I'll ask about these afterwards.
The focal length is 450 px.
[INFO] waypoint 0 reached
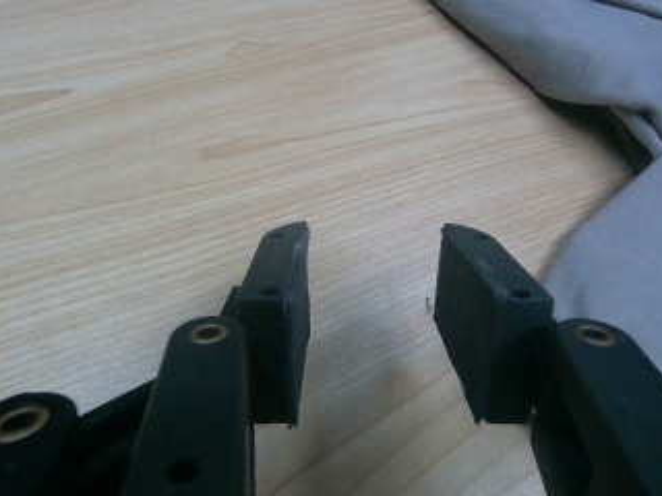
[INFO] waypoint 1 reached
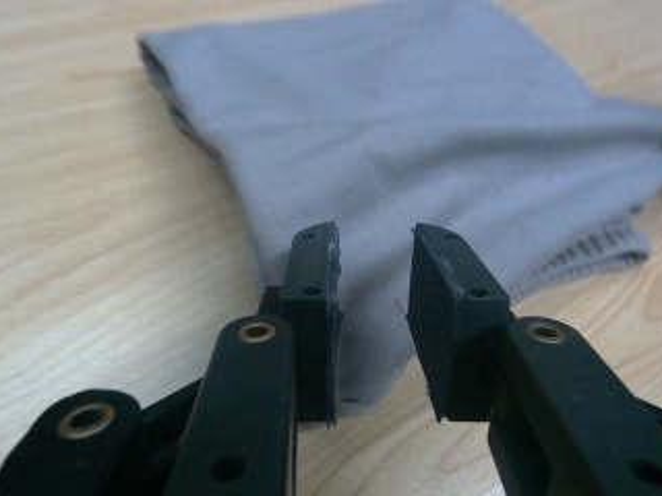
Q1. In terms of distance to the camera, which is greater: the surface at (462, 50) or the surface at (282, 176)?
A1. the surface at (462, 50)

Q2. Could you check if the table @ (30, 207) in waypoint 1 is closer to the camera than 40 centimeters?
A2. yes

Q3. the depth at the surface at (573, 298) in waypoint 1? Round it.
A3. 18 centimeters

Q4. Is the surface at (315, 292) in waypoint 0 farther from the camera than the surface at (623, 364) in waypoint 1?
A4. no

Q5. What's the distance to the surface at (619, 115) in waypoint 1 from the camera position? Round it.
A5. 20 centimeters

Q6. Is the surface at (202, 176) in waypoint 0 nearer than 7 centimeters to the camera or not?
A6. no

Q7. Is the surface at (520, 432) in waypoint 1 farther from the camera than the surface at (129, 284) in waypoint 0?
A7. no

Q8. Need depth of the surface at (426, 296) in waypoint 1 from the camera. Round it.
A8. 9 centimeters

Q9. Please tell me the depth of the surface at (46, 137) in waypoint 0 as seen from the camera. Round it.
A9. 16 centimeters

